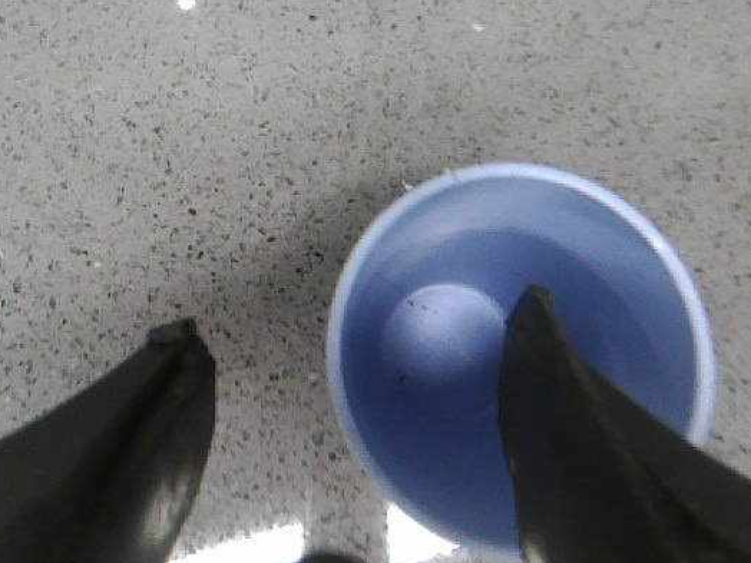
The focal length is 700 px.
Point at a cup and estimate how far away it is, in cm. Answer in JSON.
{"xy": [433, 280], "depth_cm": 24.7}
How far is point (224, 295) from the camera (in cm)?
25.0
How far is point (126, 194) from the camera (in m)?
0.257
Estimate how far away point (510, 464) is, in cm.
11.5
